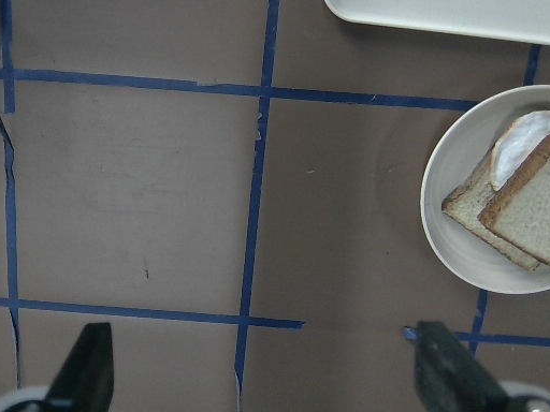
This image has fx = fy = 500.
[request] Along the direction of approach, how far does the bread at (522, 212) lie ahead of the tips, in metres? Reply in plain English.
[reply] The bread at (522, 212) lies ahead of the gripper tips, along the gripper axis, by 0.276 m.
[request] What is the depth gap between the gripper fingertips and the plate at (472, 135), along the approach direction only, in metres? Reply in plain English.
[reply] Counting only the direction the gripper points, the plate at (472, 135) is ahead of the jaw tips by 0.313 m.
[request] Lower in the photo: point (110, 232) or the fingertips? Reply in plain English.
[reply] The fingertips are lower in the photo.
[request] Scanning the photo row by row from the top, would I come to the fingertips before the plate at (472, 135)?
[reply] No.
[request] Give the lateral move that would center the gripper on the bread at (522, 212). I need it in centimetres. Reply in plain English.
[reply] To be in line with the bread at (522, 212), the fingertips should slide 24.9 cm right.
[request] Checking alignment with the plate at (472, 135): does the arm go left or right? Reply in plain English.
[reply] To grasp the plate at (472, 135), the jaws have to slide right.
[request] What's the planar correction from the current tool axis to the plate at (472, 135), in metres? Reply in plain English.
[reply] To center the plate at (472, 135) on the tool axis, the gripper moves 0.219 m right and 0.042 m up.
